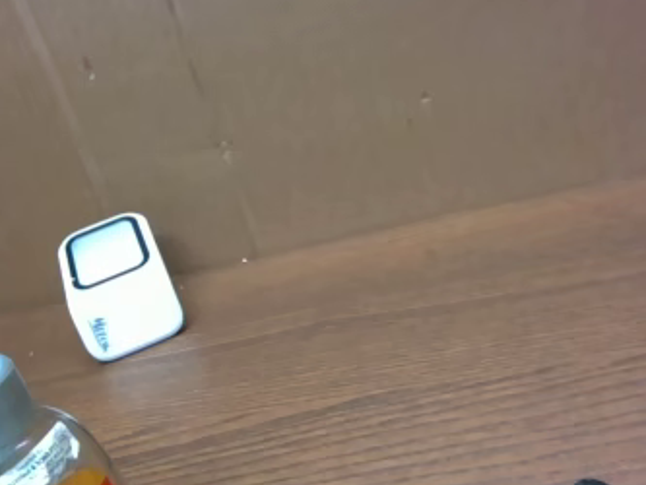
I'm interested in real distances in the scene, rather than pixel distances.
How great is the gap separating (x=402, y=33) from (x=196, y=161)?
224 mm

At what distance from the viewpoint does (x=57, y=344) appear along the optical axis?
59.2 centimetres

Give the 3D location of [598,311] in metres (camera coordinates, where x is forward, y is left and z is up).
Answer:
(0.424, -0.177, -0.045)

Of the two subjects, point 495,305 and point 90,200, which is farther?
point 90,200

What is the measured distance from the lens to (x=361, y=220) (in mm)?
631

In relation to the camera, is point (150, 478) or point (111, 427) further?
point (111, 427)

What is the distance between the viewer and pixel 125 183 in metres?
0.635

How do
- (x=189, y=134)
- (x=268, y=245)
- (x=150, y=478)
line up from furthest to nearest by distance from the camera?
(x=268, y=245)
(x=189, y=134)
(x=150, y=478)

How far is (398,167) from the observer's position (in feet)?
1.989

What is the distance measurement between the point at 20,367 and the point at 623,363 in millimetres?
501

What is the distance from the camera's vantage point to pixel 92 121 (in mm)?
609

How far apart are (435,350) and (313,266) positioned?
19.5 cm

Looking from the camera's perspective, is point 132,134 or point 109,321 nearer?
point 109,321

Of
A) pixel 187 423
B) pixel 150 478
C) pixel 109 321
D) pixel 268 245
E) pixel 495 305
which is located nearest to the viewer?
pixel 150 478

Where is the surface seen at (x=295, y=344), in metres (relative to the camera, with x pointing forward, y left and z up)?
(0.483, 0.022, -0.079)

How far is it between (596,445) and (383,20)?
0.380 metres

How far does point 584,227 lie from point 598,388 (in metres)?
0.202

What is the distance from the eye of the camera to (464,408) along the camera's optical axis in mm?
371

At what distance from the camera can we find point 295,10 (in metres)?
0.555

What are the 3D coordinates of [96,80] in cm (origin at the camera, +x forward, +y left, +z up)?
(59.2, 21.8, 15.5)

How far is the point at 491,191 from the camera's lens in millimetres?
609

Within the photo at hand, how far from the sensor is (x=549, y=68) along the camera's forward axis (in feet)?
1.841

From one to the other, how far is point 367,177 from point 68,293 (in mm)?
295
